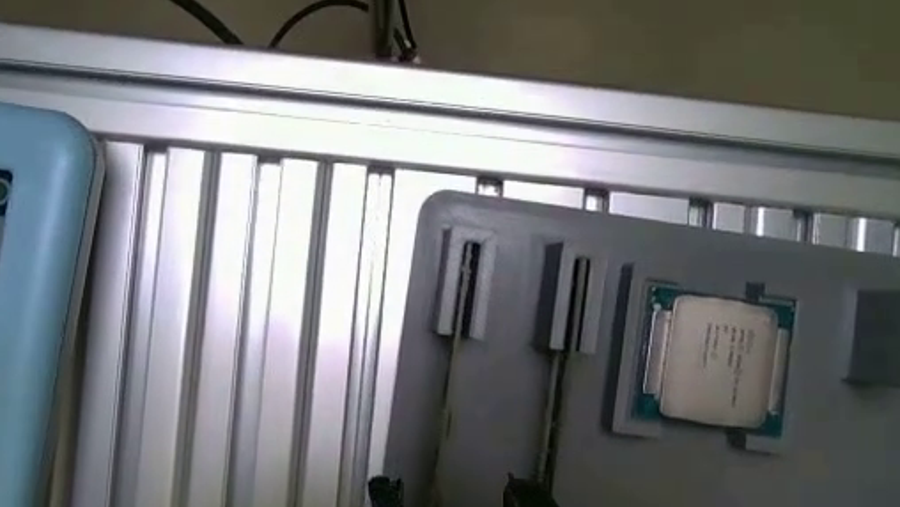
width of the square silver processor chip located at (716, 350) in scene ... 48 millimetres.
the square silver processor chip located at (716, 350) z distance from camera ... 234 millimetres.
